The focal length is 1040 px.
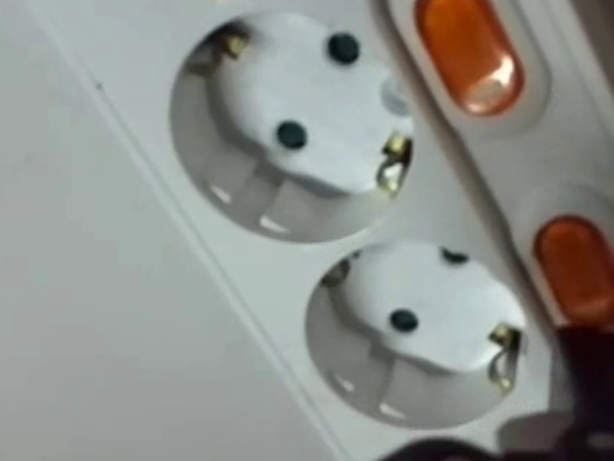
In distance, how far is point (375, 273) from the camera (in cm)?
18.8

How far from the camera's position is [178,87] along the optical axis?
0.558 feet

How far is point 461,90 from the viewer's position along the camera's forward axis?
0.159 metres

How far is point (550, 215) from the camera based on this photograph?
0.166 m

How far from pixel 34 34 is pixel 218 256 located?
6.6 centimetres

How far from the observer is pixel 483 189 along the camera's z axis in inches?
6.61

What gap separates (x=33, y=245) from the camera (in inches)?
9.44

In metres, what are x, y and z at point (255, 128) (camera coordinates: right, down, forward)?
(-0.009, -0.018, 0.184)

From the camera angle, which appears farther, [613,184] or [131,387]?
[131,387]

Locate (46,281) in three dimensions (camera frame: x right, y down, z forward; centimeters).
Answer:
(-5.9, 1.2, 24.4)

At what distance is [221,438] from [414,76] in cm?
12.5

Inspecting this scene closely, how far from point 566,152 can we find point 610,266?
0.068 feet

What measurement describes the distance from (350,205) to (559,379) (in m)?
0.046

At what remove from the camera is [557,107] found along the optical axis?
0.158 m

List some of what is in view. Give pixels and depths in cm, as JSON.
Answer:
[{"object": "long white power strip", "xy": [121, 7], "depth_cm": 16.4}]

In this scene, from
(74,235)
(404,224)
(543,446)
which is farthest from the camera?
(74,235)

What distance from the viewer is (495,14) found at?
6.01 inches

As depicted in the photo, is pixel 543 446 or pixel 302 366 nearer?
pixel 543 446
